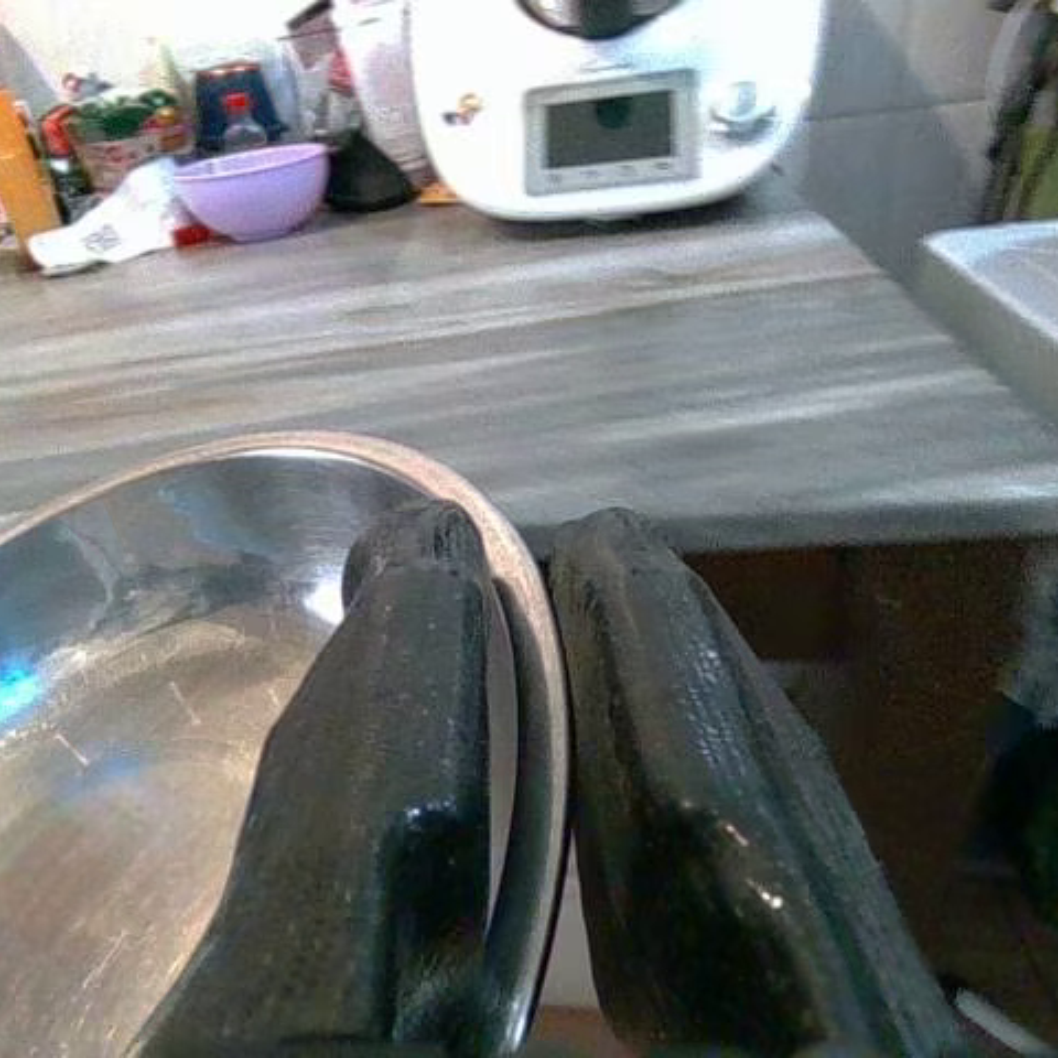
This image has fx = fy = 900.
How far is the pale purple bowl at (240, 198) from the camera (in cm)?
77.2
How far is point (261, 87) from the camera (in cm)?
84.6
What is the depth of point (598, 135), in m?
0.613
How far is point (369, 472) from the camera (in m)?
0.149
